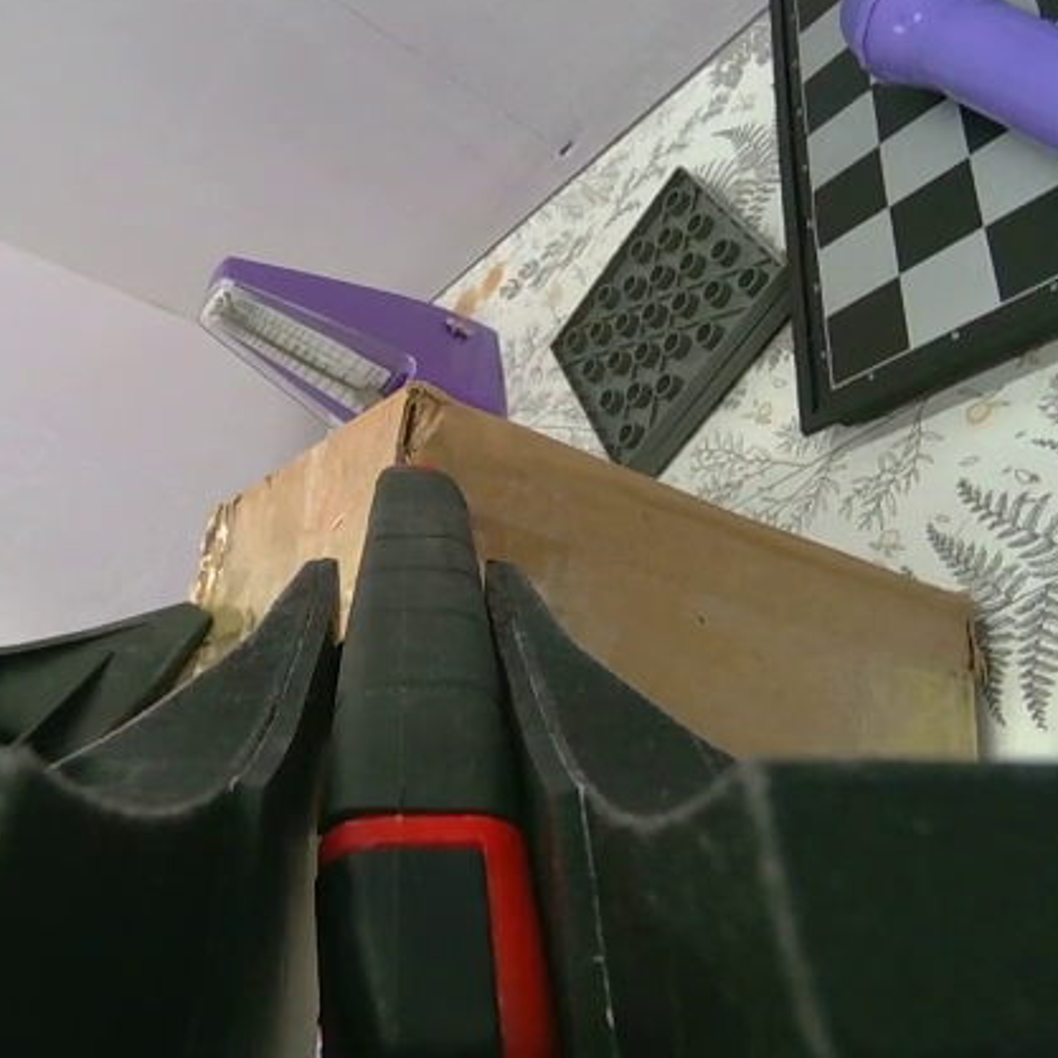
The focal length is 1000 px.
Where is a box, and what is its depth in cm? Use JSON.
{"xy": [790, 650], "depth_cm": 28.5}
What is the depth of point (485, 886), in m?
0.08
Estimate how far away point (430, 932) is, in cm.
7.3
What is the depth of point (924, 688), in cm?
31.2
